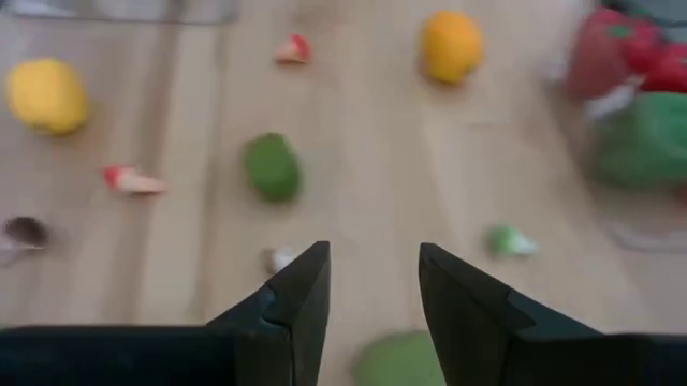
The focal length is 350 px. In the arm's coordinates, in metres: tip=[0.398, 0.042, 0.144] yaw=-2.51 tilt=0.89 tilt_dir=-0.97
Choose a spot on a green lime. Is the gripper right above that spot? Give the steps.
Green lime: at (403, 362)
Spot straight below the gripper: (354, 332)
Error right in the image ≈ 0.026 m
Error up in the image ≈ -0.022 m
Image right, in the arm's axes = (cos(yaw), sin(yaw)) = (cos(-2.51), sin(-2.51)) = (-0.807, -0.590)
Image up, in the arm's axes = (-sin(yaw), cos(yaw)) = (0.590, -0.807)
Move = error right * image right + error up * image up = 0.026 * (-0.807, -0.590) + (-0.022) * (0.590, -0.807) = (-0.034, 0.002) m
Target = tip + move = (0.398, 0.042) + (-0.034, 0.002) = (0.364, 0.044) m
Distance to move = sqrt((-0.034)^2 + 0.002^2) = 0.034 m
Lined up (within 0.02 m)? 0.034 >= 0.02, so no
